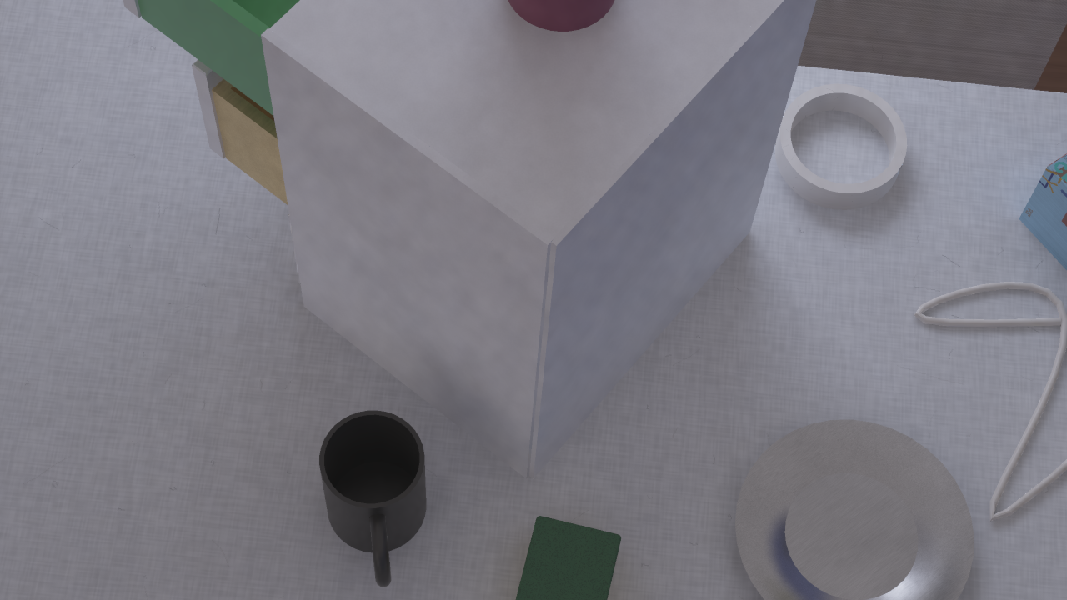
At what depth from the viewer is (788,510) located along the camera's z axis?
50.07 inches

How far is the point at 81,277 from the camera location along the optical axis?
4.375 feet

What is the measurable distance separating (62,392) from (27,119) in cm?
21.9

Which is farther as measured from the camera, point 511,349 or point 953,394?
point 953,394

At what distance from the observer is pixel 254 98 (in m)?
1.139

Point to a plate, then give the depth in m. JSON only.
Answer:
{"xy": [853, 517], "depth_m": 1.271}

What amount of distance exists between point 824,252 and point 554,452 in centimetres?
24.7

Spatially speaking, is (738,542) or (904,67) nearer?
(738,542)

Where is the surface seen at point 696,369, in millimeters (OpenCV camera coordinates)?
(112, 48, 1319)

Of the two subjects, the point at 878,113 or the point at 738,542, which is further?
the point at 878,113

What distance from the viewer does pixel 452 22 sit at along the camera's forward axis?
1044mm

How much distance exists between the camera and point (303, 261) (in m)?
1.261

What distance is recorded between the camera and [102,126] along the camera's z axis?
4.554ft

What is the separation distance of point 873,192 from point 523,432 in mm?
330

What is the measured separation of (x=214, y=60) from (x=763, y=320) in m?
0.430

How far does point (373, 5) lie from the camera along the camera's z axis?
1046mm

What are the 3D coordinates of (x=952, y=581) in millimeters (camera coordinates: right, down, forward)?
(270, 182, 1244)

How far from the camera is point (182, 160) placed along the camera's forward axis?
4.521ft
